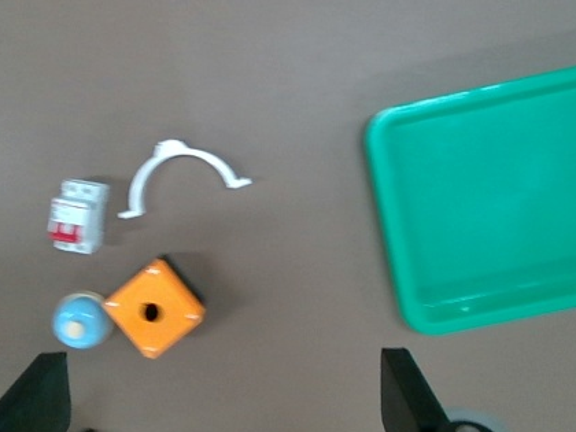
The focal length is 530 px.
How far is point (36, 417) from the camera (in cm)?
12.8
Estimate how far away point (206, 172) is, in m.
0.620
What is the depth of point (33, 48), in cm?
61.4
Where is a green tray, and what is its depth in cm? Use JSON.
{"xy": [532, 195], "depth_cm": 60.8}
